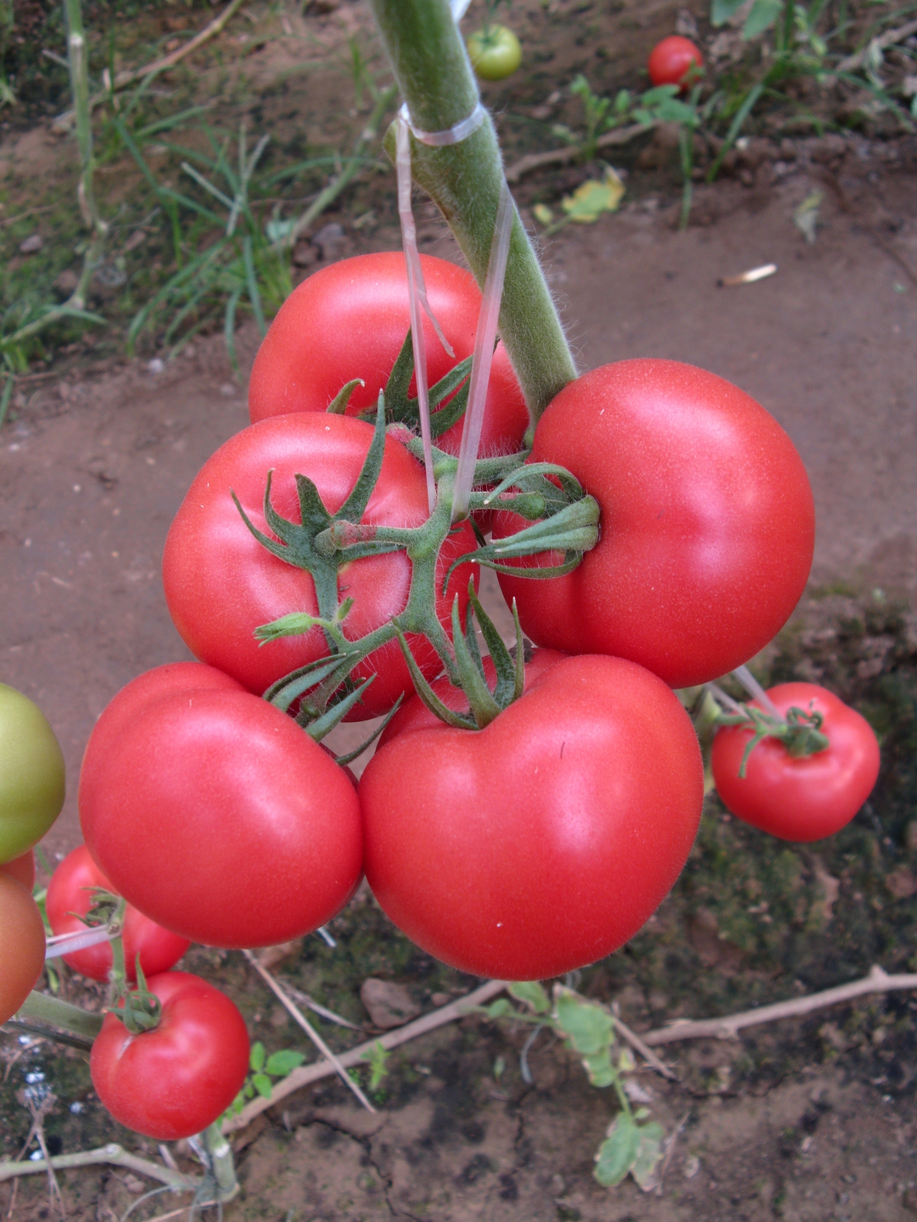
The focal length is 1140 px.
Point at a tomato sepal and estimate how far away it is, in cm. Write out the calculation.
Location: (475, 669)
Edges: (462, 729), (473, 583)
Size in the image = sqrt((473 - 462)^2 + (729 - 583)^2) = 146 px
True size ≈ 3.1 cm
Depth = focal length * true size / size in the image = 1140 * 3.1 / 146 = 24.2 cm
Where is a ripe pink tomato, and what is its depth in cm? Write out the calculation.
Location: (536, 823)
Edges: (387, 911), (692, 730)
Size in the image = sqrt((692 - 387)^2 + (911 - 730)^2) = 355 px
True size ≈ 7.2 cm
Depth = focal length * true size / size in the image = 1140 * 7.2 / 355 = 23.1 cm
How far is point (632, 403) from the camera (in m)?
0.25
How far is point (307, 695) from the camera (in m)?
0.25
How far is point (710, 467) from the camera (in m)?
0.24
